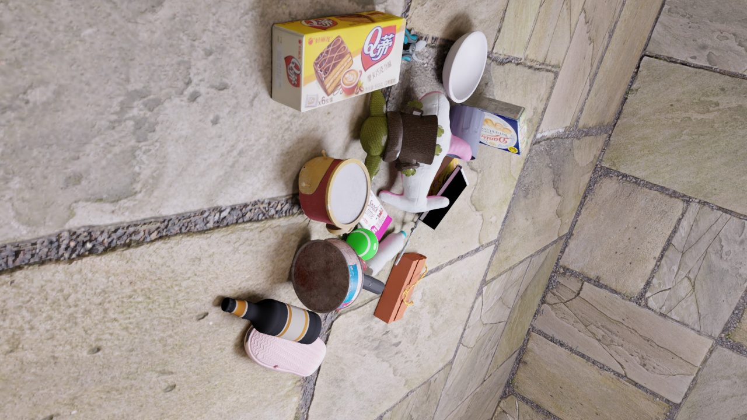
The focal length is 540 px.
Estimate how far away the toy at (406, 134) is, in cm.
96.6
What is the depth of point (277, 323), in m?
0.876
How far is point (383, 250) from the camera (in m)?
1.171
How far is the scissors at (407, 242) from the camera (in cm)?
125.9
